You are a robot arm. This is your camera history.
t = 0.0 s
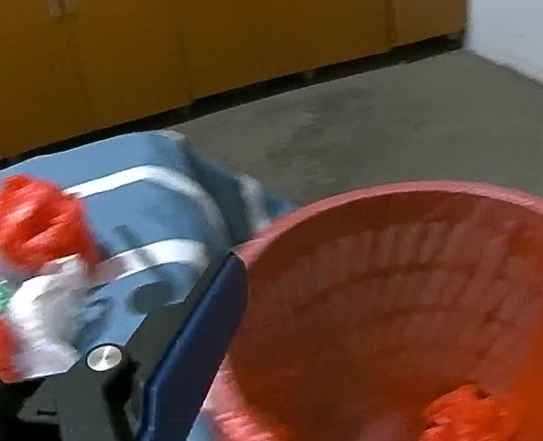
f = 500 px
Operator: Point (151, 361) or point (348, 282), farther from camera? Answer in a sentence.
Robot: That's point (348, 282).
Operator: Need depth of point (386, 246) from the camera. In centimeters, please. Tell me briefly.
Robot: Maybe 40.7cm.
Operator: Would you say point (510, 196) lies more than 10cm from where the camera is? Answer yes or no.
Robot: Yes
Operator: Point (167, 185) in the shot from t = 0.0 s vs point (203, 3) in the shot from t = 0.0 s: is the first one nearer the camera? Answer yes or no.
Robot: Yes
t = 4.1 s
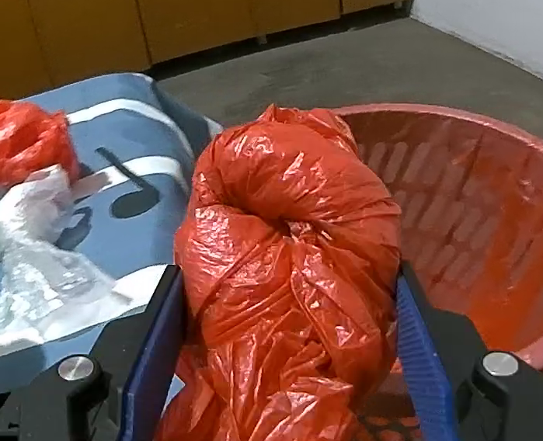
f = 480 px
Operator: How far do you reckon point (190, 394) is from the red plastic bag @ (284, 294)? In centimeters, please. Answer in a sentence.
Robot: I'd say 3.1cm.
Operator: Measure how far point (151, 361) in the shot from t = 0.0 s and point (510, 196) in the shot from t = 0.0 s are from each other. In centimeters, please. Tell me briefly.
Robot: Around 33.7cm, point to point.
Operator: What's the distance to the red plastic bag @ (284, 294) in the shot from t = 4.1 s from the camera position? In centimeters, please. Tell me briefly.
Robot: Roughly 10.6cm.
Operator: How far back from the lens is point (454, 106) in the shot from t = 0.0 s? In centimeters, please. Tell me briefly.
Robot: Looks like 152.8cm.
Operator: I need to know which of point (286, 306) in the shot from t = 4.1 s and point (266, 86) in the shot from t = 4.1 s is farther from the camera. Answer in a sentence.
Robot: Point (266, 86) in the shot from t = 4.1 s, it's more distant.
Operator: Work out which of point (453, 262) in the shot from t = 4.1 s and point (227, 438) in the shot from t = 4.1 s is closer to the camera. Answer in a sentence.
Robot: Point (227, 438) in the shot from t = 4.1 s is closest.
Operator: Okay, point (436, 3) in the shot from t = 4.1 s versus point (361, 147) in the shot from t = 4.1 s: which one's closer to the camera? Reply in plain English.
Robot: Point (361, 147) in the shot from t = 4.1 s, by the look of it.
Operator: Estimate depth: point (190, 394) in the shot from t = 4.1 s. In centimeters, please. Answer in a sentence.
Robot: It's about 10.0cm away.
